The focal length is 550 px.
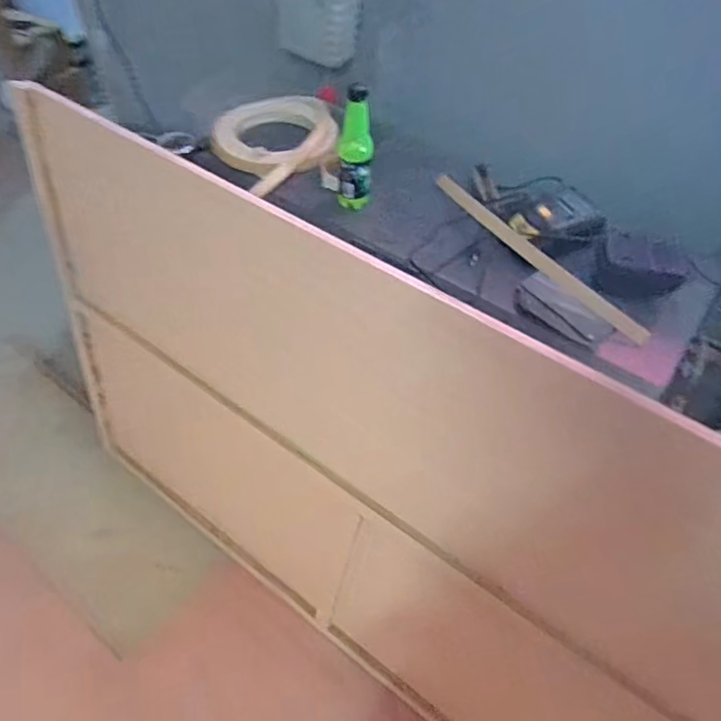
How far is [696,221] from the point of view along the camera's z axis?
1133mm

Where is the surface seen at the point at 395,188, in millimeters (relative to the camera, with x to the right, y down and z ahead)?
(63, -320, 1046)

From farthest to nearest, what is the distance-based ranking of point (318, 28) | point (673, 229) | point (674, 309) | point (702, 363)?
point (318, 28) → point (673, 229) → point (702, 363) → point (674, 309)

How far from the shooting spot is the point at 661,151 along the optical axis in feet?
3.71

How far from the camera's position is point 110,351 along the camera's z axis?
1.37 metres

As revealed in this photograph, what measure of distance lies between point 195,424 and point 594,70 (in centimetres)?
120.3

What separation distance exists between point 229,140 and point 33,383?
1087mm

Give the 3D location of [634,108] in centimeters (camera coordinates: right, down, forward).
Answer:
(54.2, -49.9, 113.8)

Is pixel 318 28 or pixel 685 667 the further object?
pixel 318 28

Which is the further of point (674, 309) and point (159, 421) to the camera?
point (159, 421)

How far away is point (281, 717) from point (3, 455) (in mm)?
1094

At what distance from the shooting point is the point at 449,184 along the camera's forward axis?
1011 mm

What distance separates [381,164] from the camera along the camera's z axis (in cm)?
112.4

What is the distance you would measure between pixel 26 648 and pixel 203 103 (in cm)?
156.1

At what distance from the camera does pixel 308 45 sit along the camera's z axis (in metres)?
1.36

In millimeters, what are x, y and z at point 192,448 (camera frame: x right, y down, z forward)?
(-447, 235, 1437)

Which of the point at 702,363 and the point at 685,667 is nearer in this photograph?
the point at 685,667

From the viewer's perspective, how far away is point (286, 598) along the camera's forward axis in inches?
53.67

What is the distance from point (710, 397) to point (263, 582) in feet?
3.60

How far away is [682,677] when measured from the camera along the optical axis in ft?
2.80

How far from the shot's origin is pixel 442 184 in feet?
3.34

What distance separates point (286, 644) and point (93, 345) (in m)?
0.90

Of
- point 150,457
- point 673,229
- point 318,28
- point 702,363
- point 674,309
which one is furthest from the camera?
point 150,457
